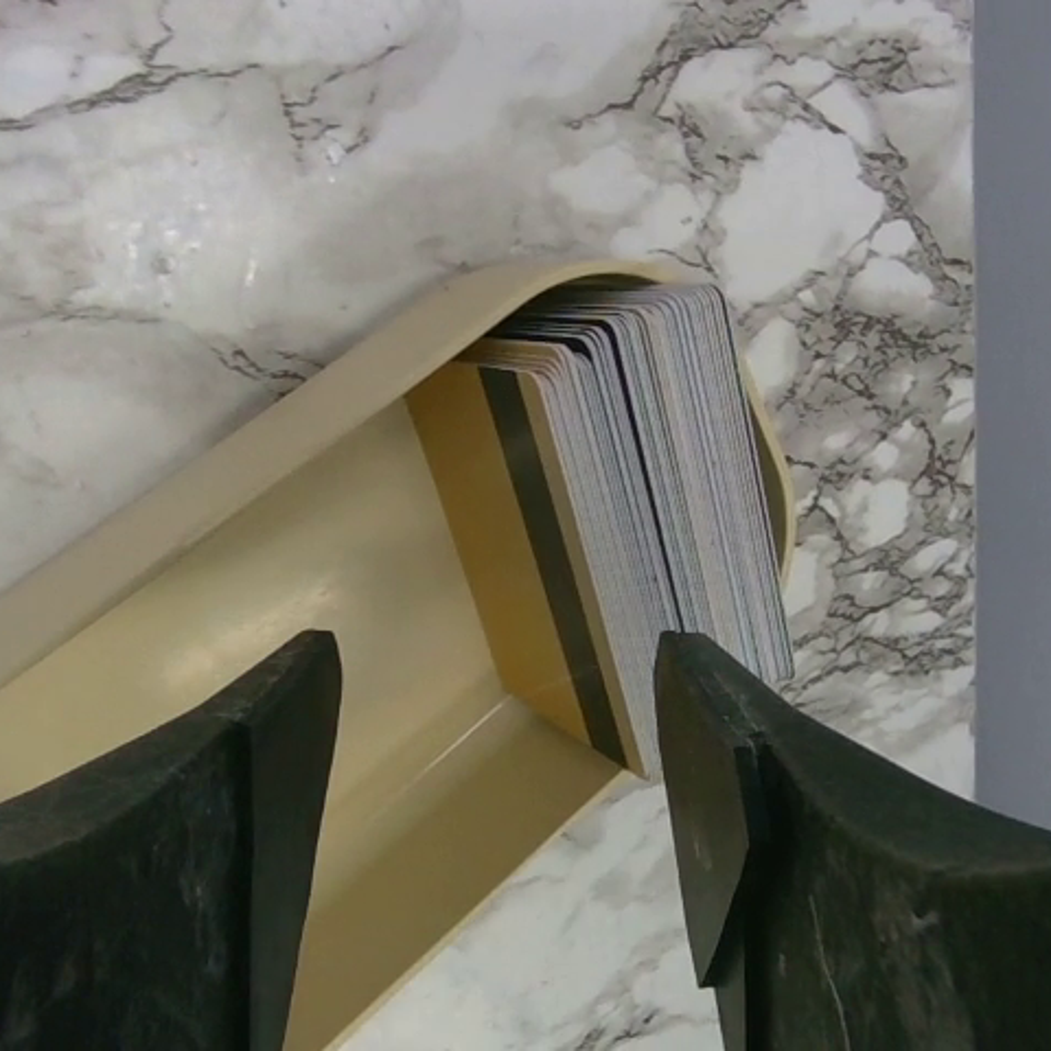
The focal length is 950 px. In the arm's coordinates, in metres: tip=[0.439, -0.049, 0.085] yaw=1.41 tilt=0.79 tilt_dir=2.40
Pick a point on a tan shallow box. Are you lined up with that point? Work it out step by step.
Tan shallow box: at (287, 537)
Spot straight below the gripper: (360, 555)
Offset right in the image ≈ -0.016 m
Offset up in the image ≈ 0.005 m
Image right, in the arm's axes = (cos(yaw), sin(yaw)) = (cos(1.41), sin(1.41)) = (0.160, 0.987)
Image up, in the arm's axes = (-sin(yaw), cos(yaw)) = (-0.987, 0.160)
Move = offset right · image right + offset up · image up = -0.016 · (0.160, 0.987) + 0.005 · (-0.987, 0.160) = (-0.007, -0.015) m
New position = tip + move = (0.439, -0.049) + (-0.007, -0.015) = (0.432, -0.064) m
Distance to move = √((-0.007)² + (-0.015)²) = 0.017 m
Lined up (within 0.02 m)? 0.017 < 0.02, so yes
